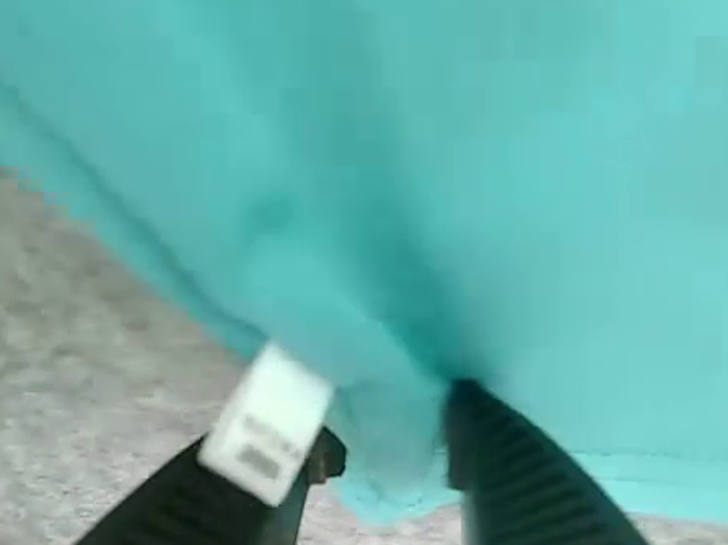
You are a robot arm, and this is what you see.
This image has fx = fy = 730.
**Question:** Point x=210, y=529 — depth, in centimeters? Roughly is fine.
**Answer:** Looks like 9 centimeters.

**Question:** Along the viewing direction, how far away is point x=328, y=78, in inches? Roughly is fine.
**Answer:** 3 inches.

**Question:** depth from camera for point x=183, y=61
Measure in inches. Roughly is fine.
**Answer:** Looks like 3 inches.

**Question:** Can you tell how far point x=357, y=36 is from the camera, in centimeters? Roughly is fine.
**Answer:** 8 centimeters from the camera.

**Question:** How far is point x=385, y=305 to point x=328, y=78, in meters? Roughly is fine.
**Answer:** ~0.04 meters

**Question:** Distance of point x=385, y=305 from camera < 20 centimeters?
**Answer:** yes

